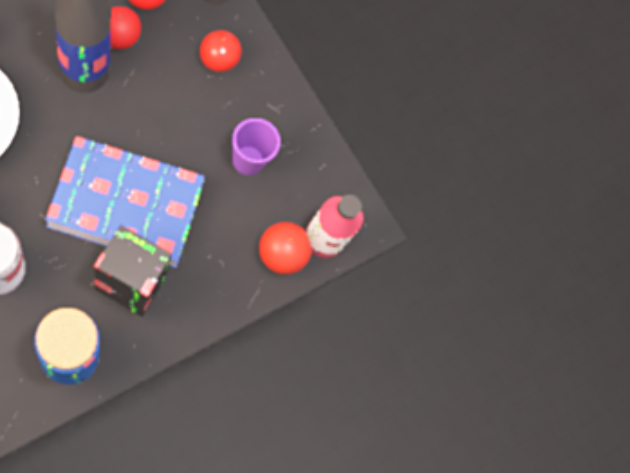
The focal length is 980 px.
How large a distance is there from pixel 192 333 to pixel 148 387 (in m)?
0.81

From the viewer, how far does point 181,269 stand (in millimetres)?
1385

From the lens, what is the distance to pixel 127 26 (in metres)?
1.41

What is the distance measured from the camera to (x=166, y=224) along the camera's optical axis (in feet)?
4.47

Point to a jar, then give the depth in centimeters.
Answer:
(67, 345), 119.1 centimeters

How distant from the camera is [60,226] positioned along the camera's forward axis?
4.414 ft

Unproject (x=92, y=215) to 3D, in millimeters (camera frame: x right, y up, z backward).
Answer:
(-307, 27, -1344)

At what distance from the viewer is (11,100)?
4.431ft

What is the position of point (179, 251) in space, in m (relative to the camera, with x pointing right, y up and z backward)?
(-0.187, -0.022, -1.356)

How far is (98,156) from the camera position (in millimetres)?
1370

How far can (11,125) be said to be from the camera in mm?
1345

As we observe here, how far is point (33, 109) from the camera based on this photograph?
55.30 inches
